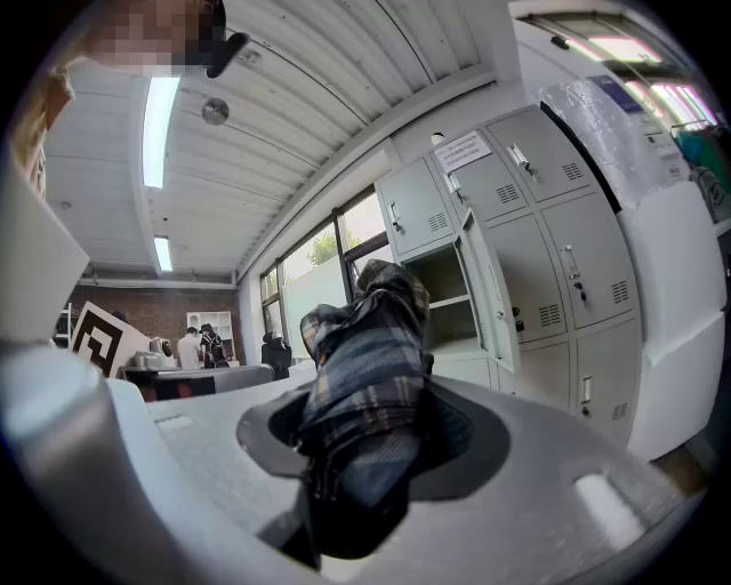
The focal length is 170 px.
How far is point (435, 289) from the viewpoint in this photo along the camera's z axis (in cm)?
106.2

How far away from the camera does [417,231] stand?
71.8cm

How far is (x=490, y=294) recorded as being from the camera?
427 mm

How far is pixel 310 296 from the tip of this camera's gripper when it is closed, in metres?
2.589

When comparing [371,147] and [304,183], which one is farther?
[304,183]

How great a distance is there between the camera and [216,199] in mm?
1678

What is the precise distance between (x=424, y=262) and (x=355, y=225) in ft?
4.566

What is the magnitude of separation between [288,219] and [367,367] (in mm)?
2695

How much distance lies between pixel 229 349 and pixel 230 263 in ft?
6.706

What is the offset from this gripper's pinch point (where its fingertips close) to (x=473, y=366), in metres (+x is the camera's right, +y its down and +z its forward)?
(0.414, 0.237, 0.463)

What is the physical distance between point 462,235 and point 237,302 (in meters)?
4.890

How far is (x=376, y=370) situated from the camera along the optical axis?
0.074 metres

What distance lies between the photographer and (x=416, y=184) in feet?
2.344

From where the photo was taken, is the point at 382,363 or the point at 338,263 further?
the point at 338,263

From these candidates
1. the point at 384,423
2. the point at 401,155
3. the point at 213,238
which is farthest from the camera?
the point at 213,238

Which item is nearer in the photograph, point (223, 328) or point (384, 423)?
point (384, 423)

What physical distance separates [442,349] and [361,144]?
1.845 meters

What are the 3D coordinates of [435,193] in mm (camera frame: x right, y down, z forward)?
(297, -421, 662)

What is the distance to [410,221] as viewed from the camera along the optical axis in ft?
2.417

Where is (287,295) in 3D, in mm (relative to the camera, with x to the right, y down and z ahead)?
(-1459, 86, 2974)

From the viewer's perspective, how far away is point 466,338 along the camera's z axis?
2.668 ft

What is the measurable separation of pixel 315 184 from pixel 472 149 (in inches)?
68.06

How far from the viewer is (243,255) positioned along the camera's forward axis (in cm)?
327.4

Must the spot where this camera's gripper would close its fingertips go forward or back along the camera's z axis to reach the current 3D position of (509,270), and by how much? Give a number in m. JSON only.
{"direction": "forward", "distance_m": 0.393}

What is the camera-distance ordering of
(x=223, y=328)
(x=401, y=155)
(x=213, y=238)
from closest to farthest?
(x=401, y=155)
(x=213, y=238)
(x=223, y=328)

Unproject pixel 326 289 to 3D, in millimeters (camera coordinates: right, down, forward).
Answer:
(-565, -14, 2323)

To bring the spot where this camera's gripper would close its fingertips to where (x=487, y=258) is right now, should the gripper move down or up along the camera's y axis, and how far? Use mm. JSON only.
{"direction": "up", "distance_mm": 137}
